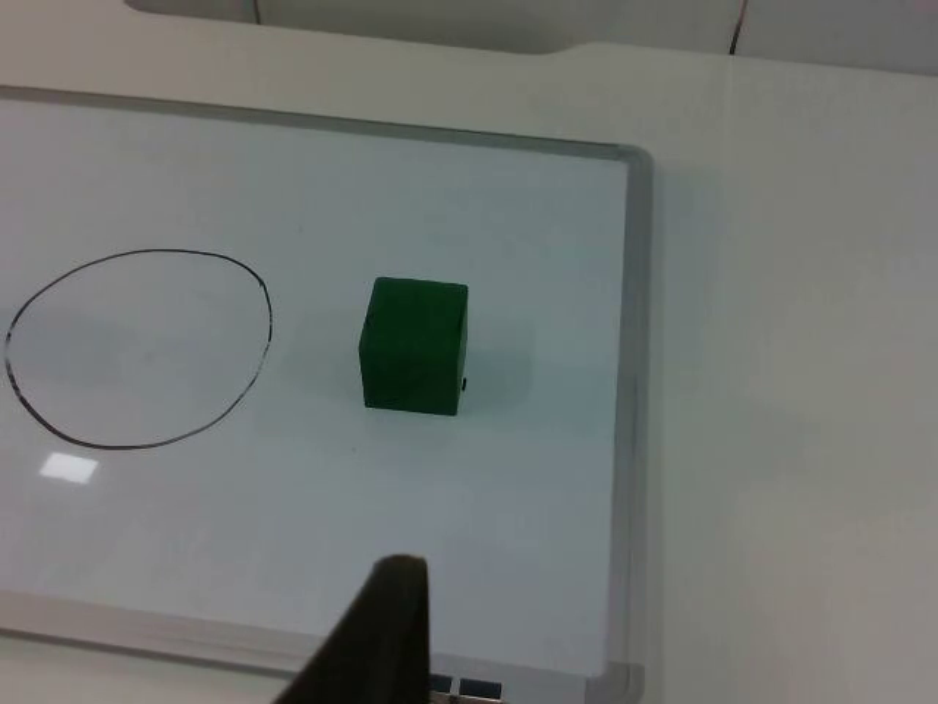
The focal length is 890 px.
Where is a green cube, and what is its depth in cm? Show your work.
Position in the image: (414, 346)
Edges: (408, 410), (419, 280)
Size in pixels = sqrt((419 - 408)^2 + (410 - 280)^2) = 130 px
Actual size ≈ 6.7 cm
Depth = focal length * actual size / size in pixels = 890 * 6.7 / 130 = 45.9 cm
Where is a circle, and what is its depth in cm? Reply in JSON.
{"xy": [141, 346], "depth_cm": 49.7}
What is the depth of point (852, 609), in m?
0.405
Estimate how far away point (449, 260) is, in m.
0.543
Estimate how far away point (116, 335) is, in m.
0.503
